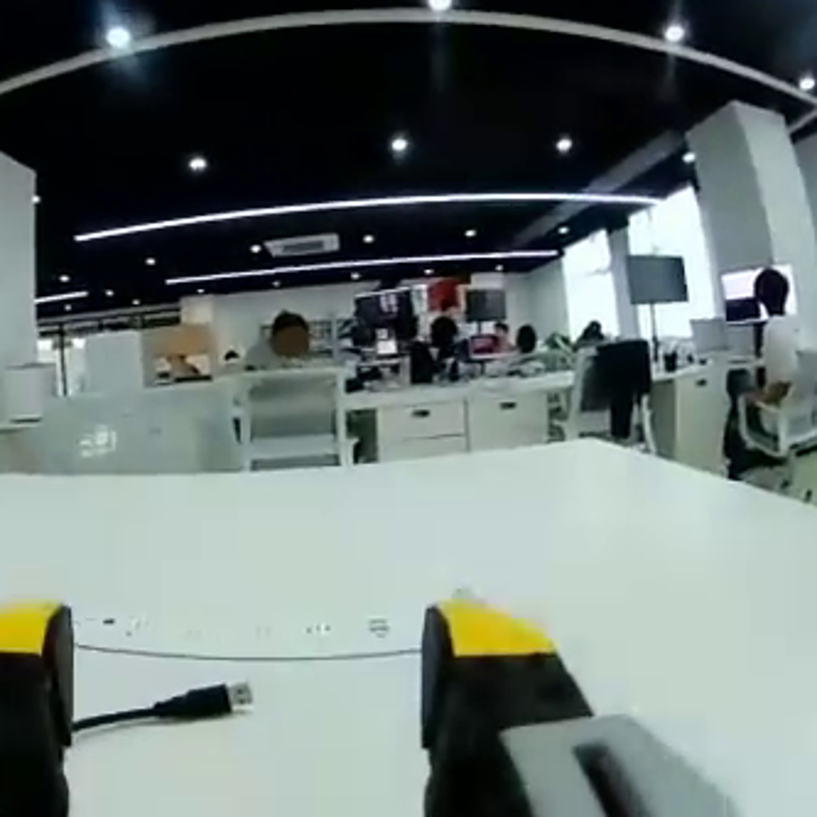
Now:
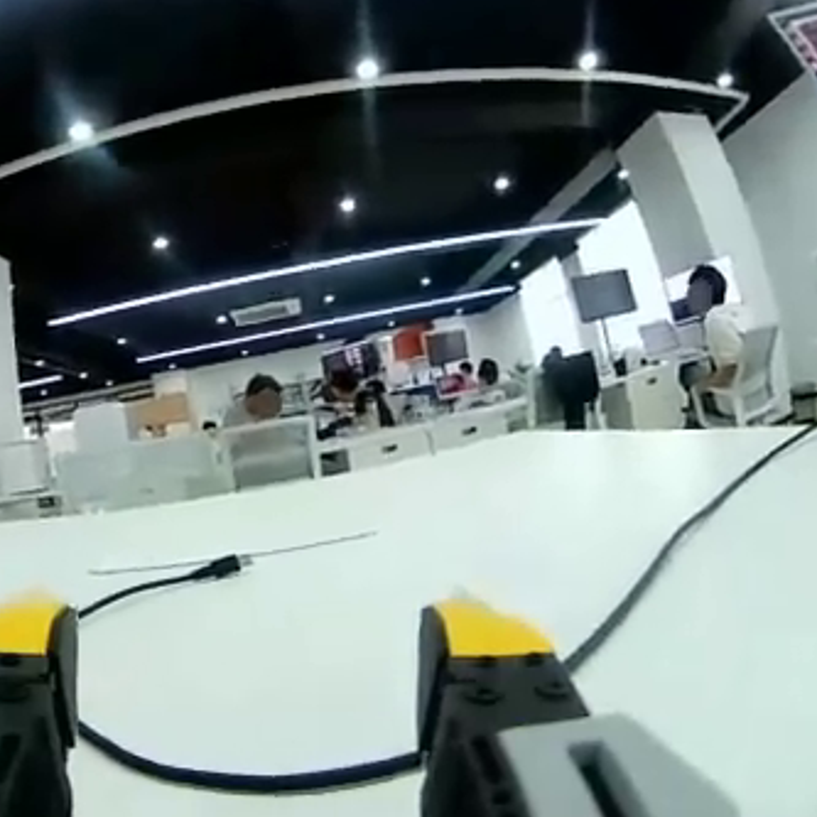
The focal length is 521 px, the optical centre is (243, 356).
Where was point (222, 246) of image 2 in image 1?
[261, 173]
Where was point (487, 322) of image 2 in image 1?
[526, 284]
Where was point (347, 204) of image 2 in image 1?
[398, 144]
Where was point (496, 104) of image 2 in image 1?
[569, 60]
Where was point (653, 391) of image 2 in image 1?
[701, 394]
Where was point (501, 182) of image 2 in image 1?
[563, 143]
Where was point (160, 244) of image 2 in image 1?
[197, 165]
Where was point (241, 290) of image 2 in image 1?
[278, 221]
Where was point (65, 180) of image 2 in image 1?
[98, 90]
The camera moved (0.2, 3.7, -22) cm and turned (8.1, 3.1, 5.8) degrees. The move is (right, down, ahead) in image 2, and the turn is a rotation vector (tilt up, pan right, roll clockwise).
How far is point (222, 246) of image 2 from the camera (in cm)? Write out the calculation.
In image 1: (261, 173)
Lens distortion: too large to triangulate
Depth by eye ≈ 494.2 cm
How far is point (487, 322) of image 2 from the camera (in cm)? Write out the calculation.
In image 1: (526, 284)
Lens distortion: too large to triangulate
Depth by eye ≈ 563.0 cm
